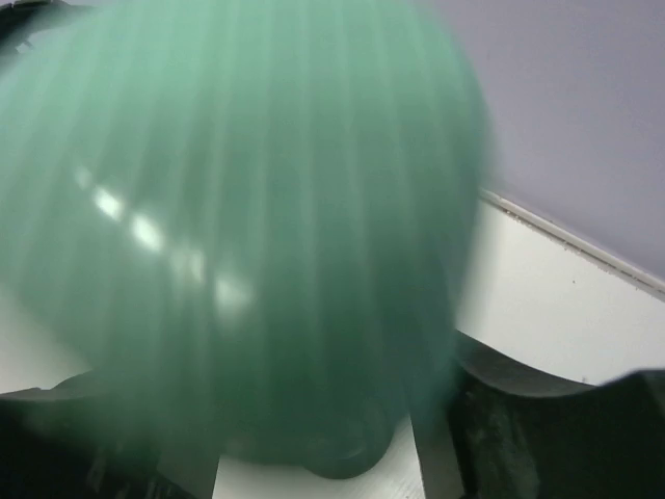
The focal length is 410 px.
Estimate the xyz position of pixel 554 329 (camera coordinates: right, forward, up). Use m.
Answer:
(0.236, 0.437, -0.083)

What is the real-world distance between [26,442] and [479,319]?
447 mm

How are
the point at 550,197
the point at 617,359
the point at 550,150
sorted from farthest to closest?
the point at 550,197, the point at 550,150, the point at 617,359

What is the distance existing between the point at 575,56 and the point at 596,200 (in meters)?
0.17

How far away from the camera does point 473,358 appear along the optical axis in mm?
89

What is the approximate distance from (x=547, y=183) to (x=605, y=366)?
21.4 centimetres

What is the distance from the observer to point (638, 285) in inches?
18.18

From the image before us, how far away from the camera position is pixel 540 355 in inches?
16.67

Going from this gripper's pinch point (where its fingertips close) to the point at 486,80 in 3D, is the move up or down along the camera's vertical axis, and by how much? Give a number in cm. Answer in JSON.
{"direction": "up", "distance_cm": 20.9}

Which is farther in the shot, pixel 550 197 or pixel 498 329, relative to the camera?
pixel 550 197

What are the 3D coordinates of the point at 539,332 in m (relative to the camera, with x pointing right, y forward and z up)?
(0.220, 0.436, -0.087)

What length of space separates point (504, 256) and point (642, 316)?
0.15 meters

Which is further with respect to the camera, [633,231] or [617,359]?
[633,231]

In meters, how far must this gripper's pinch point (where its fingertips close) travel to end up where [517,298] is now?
0.38

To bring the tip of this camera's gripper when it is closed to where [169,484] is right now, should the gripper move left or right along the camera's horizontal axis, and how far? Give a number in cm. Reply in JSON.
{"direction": "left", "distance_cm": 2.9}

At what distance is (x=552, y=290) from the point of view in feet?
1.51

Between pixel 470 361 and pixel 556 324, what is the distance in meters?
0.41

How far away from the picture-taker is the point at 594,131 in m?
0.41

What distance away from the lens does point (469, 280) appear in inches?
18.72

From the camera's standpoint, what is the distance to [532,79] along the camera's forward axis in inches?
16.25

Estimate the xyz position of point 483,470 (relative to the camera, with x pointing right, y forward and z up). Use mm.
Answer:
(25, 69, -37)

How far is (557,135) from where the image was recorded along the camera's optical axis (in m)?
0.44

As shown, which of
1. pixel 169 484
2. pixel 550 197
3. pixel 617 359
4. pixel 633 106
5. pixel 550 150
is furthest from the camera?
pixel 550 197

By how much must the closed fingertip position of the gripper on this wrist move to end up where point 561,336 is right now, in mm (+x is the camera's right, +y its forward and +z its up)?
(248, 283, -71)

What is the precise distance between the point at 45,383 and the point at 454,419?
19.81 inches

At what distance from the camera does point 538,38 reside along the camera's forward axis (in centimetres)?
38.3

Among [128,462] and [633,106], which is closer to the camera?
[128,462]
